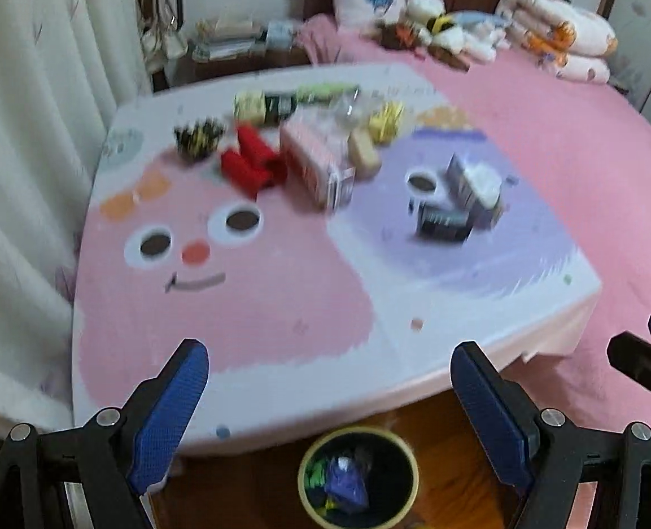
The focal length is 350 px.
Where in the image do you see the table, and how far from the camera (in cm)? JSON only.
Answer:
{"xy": [229, 309], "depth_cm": 35.9}

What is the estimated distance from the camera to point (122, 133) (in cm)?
54.3

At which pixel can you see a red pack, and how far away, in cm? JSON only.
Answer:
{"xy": [252, 162], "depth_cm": 44.5}

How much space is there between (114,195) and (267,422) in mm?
394

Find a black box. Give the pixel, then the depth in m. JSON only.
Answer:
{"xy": [444, 224], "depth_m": 0.407}

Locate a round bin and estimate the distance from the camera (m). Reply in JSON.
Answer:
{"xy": [359, 524], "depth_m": 0.588}

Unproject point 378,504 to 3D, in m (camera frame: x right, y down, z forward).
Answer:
(0.127, 0.583, 0.695)

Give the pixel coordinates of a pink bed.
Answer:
(624,185)

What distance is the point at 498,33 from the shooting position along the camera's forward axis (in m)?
1.273

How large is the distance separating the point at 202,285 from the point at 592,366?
2.093 ft

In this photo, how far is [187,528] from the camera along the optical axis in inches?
26.33

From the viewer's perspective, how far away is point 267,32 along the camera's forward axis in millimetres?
1156

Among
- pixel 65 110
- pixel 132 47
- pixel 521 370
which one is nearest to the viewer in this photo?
pixel 65 110

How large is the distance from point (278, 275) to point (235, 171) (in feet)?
0.555

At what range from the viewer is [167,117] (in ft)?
1.867

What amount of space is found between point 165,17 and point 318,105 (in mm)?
884

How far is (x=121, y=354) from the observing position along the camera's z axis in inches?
12.58

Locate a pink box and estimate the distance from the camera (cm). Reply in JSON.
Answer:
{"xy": [317, 162], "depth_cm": 41.7}

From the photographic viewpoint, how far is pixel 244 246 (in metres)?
0.405

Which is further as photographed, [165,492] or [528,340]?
[165,492]

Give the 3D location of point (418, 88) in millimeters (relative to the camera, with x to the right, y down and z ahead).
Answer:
(200, -379, 667)

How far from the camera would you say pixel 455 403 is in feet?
3.004

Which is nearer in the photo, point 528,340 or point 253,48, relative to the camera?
point 528,340
